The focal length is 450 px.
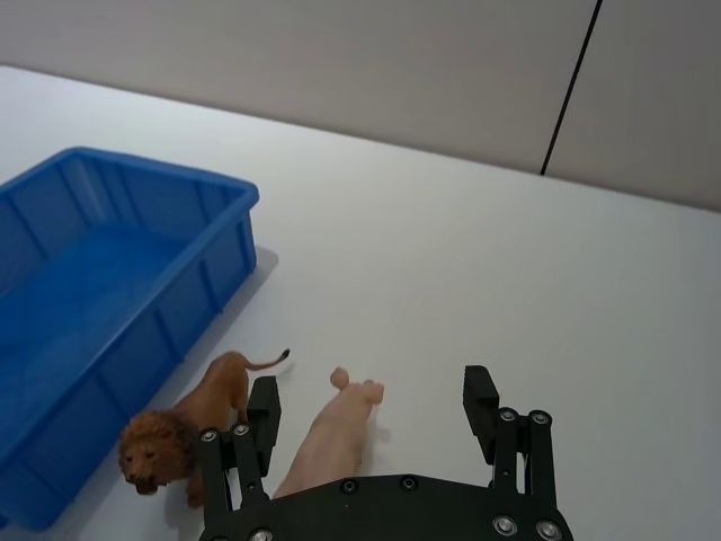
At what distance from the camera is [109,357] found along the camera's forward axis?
0.727ft

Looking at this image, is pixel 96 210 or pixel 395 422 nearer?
pixel 395 422

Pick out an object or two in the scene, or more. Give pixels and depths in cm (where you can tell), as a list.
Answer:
- pink doll (332, 433): 21.5 cm
- brown doll (197, 423)

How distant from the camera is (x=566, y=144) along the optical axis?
0.46 m

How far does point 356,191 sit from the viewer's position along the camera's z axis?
452mm

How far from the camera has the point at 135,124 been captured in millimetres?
550

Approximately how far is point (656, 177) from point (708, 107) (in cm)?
7.3

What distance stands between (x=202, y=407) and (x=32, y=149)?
461 millimetres

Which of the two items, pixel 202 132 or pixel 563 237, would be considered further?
pixel 202 132

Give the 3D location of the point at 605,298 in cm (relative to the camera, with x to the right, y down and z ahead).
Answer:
(19.8, 2.2, 35.1)

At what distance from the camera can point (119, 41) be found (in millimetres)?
582

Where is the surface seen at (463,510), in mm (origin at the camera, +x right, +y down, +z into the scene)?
(25, 56, 103)

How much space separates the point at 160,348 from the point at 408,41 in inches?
14.88

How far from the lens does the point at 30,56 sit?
0.65m

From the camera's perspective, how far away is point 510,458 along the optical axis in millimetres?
135

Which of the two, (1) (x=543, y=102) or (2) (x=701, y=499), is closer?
(2) (x=701, y=499)

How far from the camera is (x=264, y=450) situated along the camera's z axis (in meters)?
0.14

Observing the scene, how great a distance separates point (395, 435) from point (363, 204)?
9.36 inches
